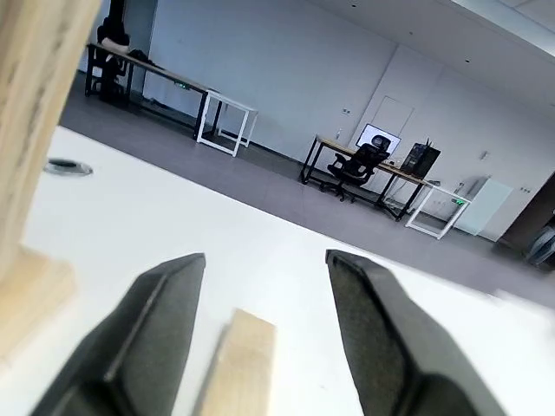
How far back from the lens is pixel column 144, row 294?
Looks like 0.065 m.
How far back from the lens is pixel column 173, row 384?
Looks like 0.070 m.
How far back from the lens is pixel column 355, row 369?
Looks like 0.074 m.
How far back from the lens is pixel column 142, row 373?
Looks like 0.056 m.
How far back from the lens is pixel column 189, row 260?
Looks like 0.089 m.
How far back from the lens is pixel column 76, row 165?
Looks like 0.374 m.
